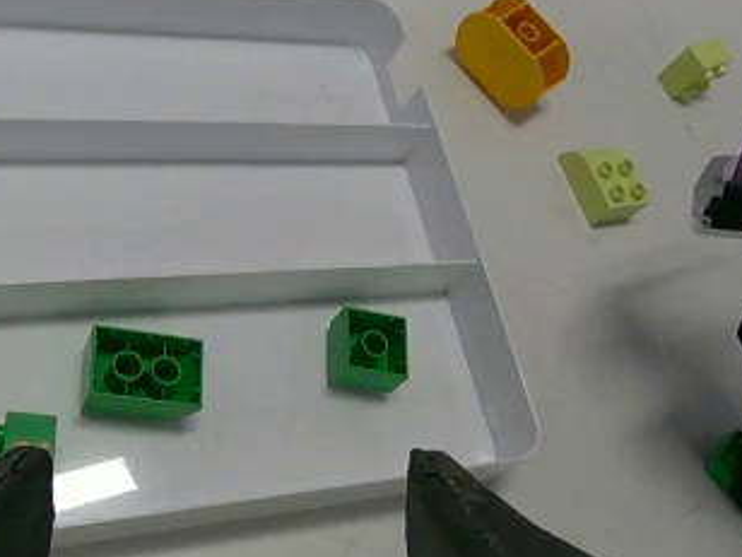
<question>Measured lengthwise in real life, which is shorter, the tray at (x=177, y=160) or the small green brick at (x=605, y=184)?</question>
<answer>small green brick</answer>
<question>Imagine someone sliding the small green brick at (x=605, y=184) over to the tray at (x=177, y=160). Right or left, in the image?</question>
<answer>left</answer>
